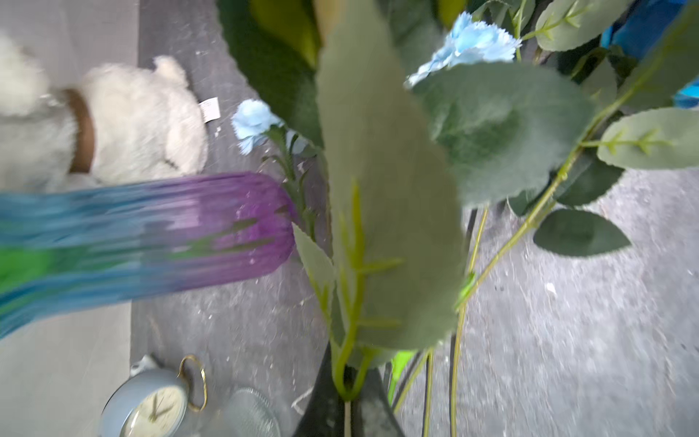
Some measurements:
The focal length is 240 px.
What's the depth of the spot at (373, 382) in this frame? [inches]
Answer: Its depth is about 2.7 inches.
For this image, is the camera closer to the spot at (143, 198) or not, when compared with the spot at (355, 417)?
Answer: no
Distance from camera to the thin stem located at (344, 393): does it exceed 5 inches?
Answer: no
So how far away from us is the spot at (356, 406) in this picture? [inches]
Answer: That's 2.4 inches.
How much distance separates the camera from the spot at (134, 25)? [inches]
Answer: 15.8 inches from the camera.
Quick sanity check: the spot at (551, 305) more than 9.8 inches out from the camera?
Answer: no
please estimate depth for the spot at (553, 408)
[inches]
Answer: 6.9 inches or so.
